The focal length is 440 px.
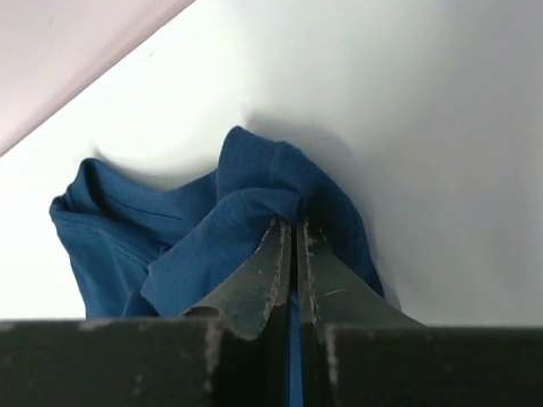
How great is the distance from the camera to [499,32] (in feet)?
0.410

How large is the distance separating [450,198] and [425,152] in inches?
0.70

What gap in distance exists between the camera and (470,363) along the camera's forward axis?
34mm

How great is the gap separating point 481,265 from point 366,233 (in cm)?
4.4

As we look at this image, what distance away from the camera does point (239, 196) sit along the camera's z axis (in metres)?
0.167

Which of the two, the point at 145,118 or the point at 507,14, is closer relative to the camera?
the point at 507,14

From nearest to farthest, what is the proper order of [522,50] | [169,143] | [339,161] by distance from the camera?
[522,50] < [339,161] < [169,143]

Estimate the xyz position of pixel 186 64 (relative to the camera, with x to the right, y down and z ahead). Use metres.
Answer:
(-0.042, -0.070, 0.218)

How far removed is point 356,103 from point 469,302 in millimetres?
81

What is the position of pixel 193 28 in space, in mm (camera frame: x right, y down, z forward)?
(-38, -86, 213)

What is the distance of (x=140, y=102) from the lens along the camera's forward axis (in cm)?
24.6

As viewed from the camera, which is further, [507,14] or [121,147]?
[121,147]

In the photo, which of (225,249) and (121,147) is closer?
(225,249)

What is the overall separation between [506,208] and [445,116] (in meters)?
0.035

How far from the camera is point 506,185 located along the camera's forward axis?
12.9 centimetres

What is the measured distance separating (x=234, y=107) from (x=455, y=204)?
10.7 centimetres

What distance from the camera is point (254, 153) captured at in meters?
0.161

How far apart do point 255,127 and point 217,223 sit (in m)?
0.048

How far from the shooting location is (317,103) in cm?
16.9

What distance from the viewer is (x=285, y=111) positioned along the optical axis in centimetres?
18.0

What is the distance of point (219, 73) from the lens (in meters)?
0.204

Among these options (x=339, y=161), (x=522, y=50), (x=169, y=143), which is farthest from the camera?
(x=169, y=143)

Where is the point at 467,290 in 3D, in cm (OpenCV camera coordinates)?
(6.5, 2.8, 14.0)
